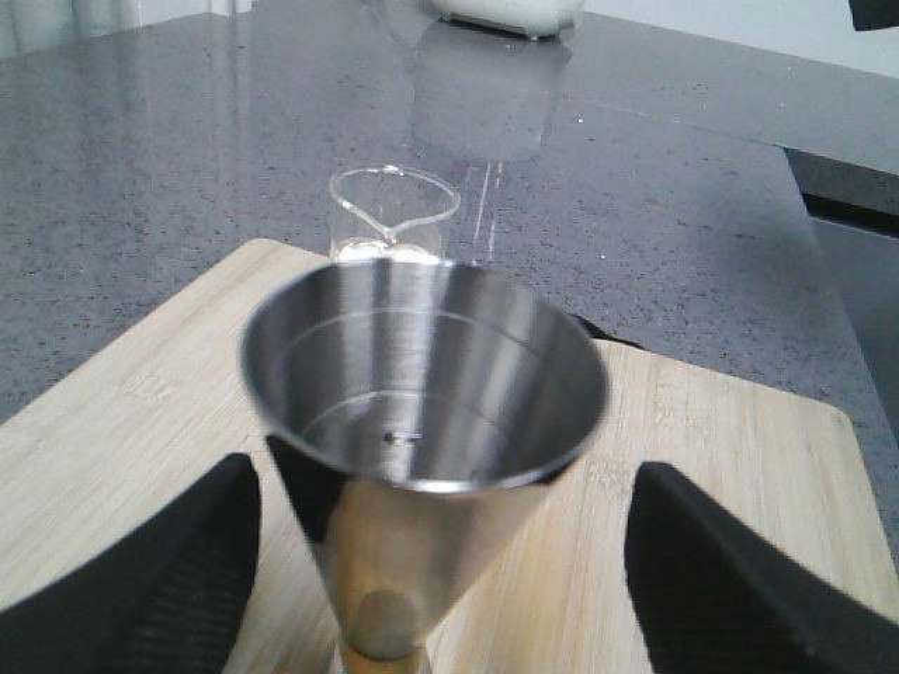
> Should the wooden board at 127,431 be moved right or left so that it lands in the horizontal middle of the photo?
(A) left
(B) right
B
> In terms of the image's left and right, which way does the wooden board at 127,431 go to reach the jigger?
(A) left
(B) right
B
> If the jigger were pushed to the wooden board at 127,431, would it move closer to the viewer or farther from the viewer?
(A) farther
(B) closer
A
